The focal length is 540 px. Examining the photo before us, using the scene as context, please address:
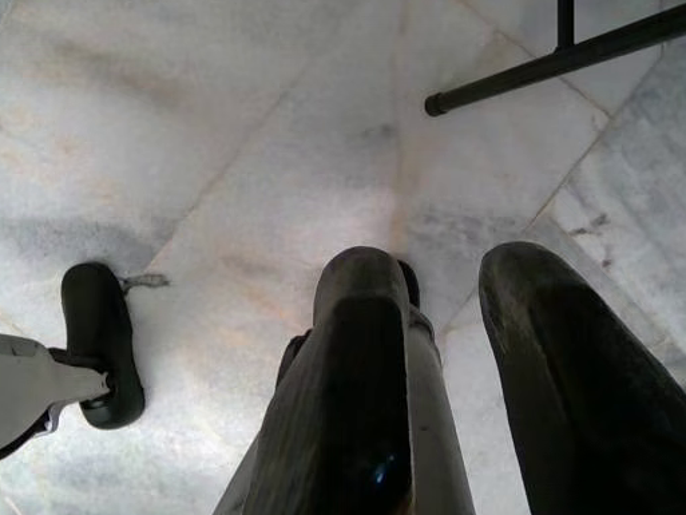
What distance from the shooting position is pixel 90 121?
64.3 centimetres

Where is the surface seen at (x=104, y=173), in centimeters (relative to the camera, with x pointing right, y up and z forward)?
(-28.3, 10.1, 64.5)

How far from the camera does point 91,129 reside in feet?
2.110

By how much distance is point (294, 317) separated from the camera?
0.642 metres

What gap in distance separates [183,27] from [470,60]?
0.341 m

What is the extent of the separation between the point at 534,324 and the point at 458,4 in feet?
2.066

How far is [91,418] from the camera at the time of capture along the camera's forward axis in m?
0.615

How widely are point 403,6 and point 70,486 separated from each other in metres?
0.695

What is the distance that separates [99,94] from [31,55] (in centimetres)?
9.5

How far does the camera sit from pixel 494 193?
0.625 meters

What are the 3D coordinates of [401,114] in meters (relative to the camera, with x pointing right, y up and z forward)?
(0.070, 0.169, 0.624)

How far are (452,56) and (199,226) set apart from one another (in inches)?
14.17

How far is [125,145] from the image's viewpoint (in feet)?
2.107

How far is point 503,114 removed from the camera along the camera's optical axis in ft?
2.029

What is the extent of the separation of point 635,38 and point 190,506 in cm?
66.9

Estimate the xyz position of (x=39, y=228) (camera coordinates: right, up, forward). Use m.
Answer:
(-0.362, 0.036, 0.653)

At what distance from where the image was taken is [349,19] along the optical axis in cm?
62.0

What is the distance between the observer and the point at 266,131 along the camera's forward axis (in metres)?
0.633
